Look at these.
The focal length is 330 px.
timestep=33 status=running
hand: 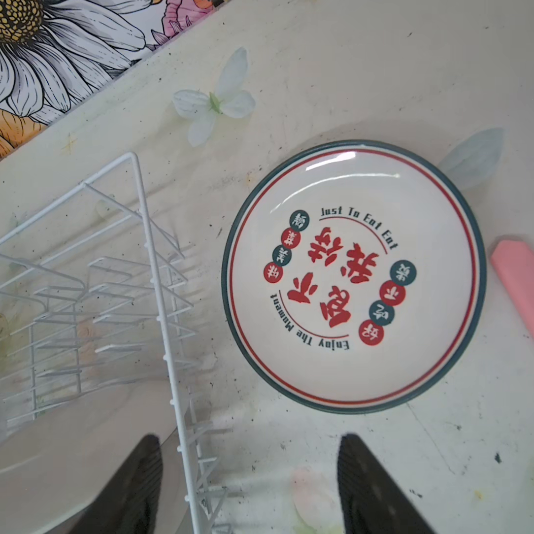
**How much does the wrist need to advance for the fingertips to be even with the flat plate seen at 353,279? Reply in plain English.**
Along where the gripper points, the separation between its tips and the flat plate seen at 353,279 is 172 millimetres.

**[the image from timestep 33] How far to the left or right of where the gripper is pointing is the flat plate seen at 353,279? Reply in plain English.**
Measured left/right from the fingertips, the flat plate seen at 353,279 sits 88 millimetres right.

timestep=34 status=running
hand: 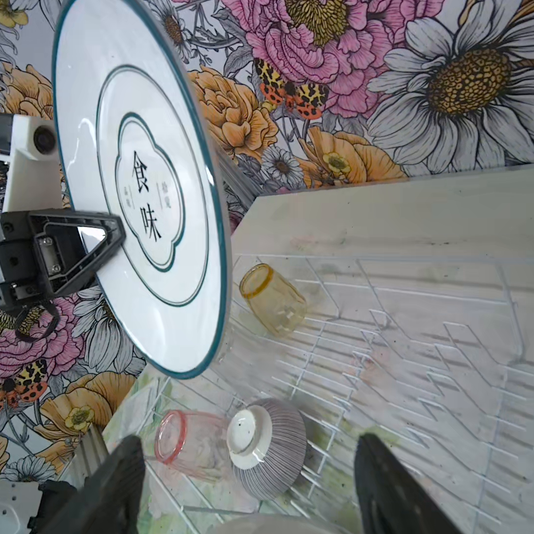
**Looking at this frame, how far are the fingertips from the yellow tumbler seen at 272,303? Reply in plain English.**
From the fingertips, the distance to the yellow tumbler seen at 272,303 comes to 412 millimetres.

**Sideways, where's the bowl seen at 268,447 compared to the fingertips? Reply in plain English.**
Measured left/right from the fingertips, the bowl seen at 268,447 sits 26 millimetres right.

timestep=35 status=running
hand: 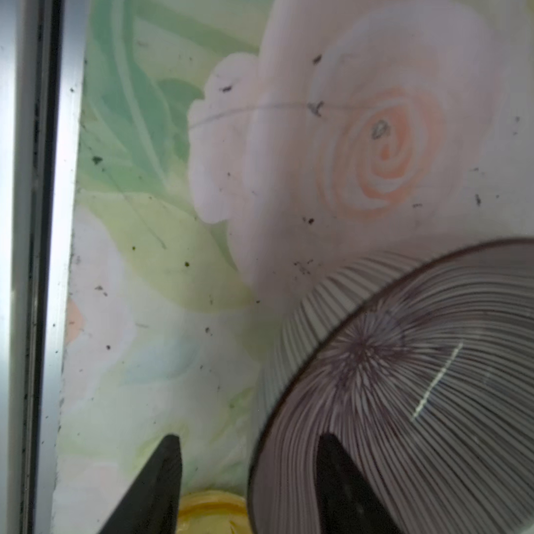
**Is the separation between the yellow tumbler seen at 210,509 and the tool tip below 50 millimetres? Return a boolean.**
False

